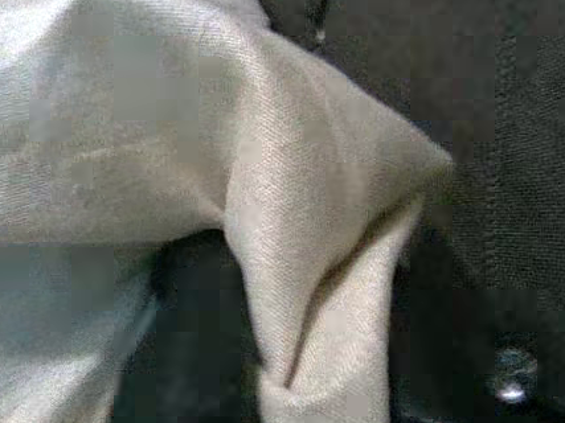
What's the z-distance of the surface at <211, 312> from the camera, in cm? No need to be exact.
6 centimeters.

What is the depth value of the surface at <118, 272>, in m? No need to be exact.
0.08 meters.

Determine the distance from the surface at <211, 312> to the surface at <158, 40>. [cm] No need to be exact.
3 centimeters.

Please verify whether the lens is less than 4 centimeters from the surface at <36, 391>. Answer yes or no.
No.

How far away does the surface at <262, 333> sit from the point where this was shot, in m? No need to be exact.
0.06 meters.

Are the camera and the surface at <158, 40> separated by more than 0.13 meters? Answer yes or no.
No.

